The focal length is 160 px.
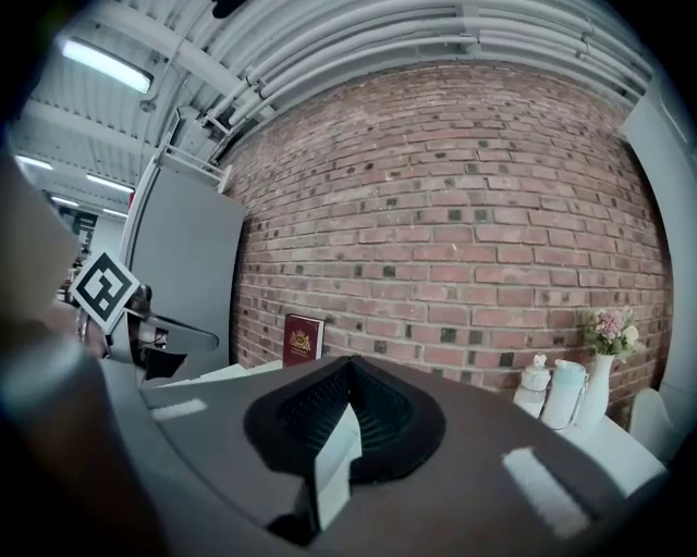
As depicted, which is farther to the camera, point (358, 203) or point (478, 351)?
point (358, 203)

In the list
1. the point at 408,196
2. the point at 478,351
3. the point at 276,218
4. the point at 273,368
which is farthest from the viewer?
the point at 276,218

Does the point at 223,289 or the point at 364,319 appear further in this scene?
the point at 223,289

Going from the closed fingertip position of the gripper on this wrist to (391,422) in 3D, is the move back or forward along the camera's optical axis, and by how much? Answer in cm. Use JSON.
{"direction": "back", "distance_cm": 4.4}

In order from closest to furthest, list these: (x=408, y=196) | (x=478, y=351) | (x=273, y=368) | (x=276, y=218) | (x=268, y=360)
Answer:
1. (x=478, y=351)
2. (x=408, y=196)
3. (x=273, y=368)
4. (x=268, y=360)
5. (x=276, y=218)

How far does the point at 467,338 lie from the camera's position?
373 mm

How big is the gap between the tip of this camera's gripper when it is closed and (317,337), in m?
0.45

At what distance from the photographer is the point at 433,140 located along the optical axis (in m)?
0.46

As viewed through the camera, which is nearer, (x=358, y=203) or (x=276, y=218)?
(x=358, y=203)

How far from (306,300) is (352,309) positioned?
19.3cm

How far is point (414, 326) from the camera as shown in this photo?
439 millimetres

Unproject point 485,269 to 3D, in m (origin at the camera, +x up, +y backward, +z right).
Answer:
(0.019, -0.373, 0.362)

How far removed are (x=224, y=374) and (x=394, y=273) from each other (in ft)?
2.02

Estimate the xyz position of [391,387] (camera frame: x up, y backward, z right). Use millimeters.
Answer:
(-52, -67, 19)

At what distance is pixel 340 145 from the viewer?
2.096 ft

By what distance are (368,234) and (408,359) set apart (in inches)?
16.03

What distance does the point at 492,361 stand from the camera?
0.33 m

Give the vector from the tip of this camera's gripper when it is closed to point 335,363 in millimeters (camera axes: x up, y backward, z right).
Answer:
(-2, 10, -3)

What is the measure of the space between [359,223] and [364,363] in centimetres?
51.3

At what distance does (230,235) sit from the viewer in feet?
2.37

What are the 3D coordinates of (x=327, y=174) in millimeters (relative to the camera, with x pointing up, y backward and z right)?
(442, -643, -104)

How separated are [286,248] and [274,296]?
0.718 ft

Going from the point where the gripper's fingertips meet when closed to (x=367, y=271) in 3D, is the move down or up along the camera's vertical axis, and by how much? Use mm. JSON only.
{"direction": "up", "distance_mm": 68}

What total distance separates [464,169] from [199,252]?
109.0cm

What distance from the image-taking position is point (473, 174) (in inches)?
15.72

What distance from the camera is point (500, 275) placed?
0.35 m

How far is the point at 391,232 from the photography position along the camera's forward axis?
49.8 cm
